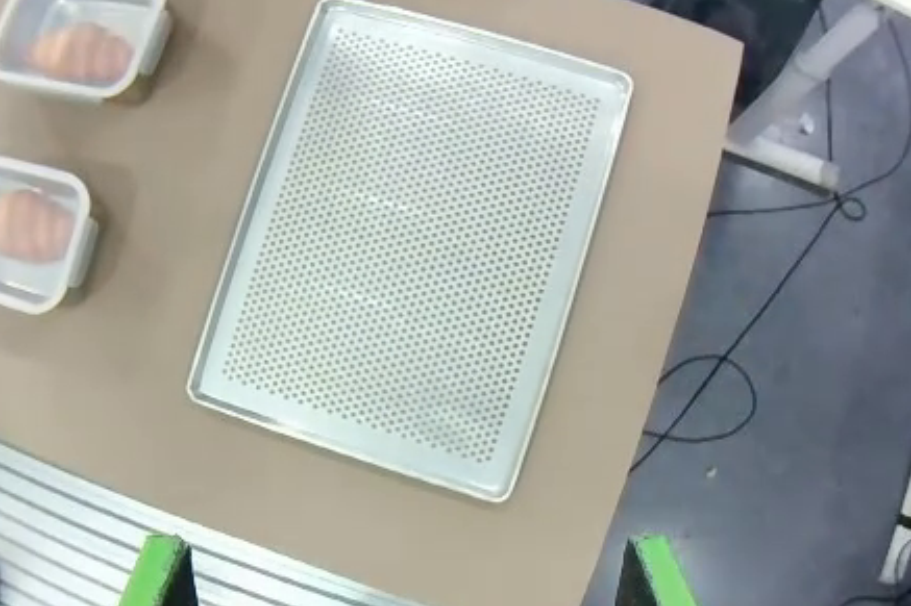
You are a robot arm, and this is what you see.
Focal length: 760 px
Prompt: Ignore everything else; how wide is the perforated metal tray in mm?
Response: 307

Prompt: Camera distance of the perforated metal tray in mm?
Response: 669

